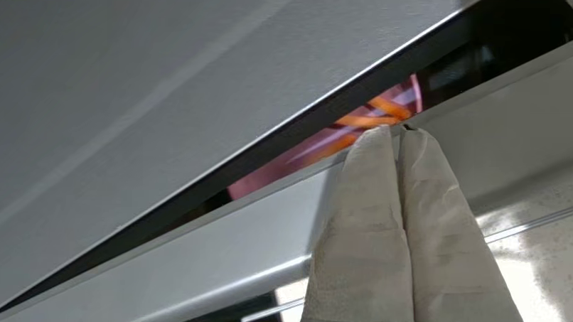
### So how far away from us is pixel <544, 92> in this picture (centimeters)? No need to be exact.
approx. 10 cm

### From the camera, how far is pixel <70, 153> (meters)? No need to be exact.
approx. 0.21 m

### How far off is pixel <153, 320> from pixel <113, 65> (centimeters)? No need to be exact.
approx. 11 cm

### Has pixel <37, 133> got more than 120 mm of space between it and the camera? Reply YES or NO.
YES

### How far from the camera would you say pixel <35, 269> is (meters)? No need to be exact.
approx. 0.21 m

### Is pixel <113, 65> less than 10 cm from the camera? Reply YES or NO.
NO

